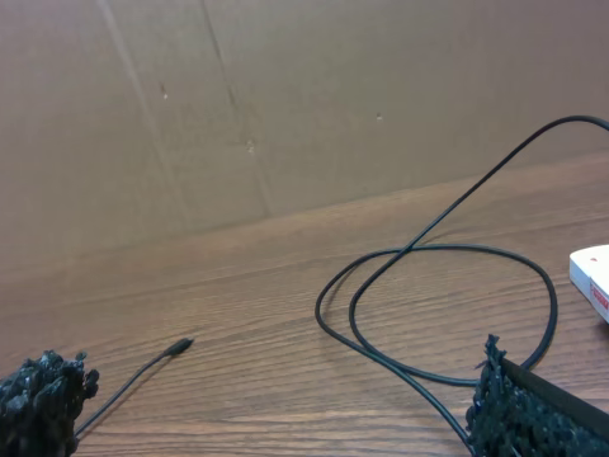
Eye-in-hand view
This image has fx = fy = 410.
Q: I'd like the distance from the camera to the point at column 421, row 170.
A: 60.6 cm.
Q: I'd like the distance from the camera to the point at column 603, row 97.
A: 54.1 cm.
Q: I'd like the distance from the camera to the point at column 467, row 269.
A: 41.6 cm.
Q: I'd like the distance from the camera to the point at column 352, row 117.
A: 58.3 cm.
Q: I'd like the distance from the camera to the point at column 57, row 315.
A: 55.5 cm.
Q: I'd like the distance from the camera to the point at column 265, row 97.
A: 58.2 cm.
